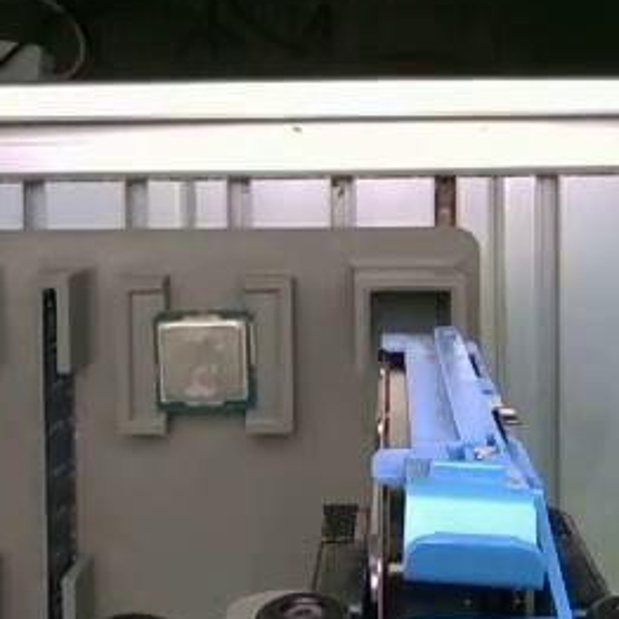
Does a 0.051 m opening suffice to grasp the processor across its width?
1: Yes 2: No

1

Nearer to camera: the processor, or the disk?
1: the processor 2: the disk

2

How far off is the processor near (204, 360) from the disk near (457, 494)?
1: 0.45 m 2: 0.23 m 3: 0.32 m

2

